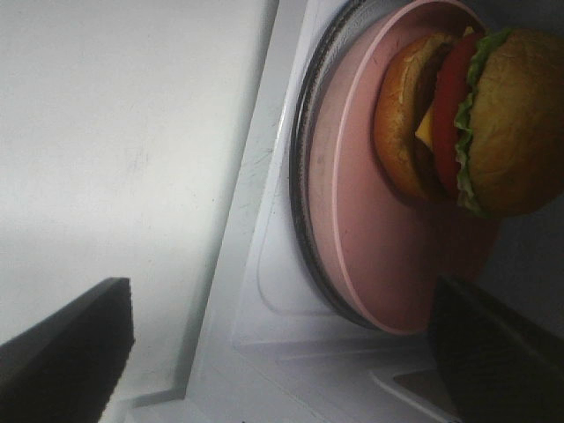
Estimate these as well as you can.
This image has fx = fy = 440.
the spot at 80,155 distance from lens = 22.4 centimetres
the spot at 4,77 depth estimate = 20.0 centimetres
nearer of the spot at 463,23 and the spot at 214,314 = the spot at 214,314
depth at the spot at 107,13 = 22.4 centimetres
the spot at 487,315 depth from viewpoint = 9.4 centimetres
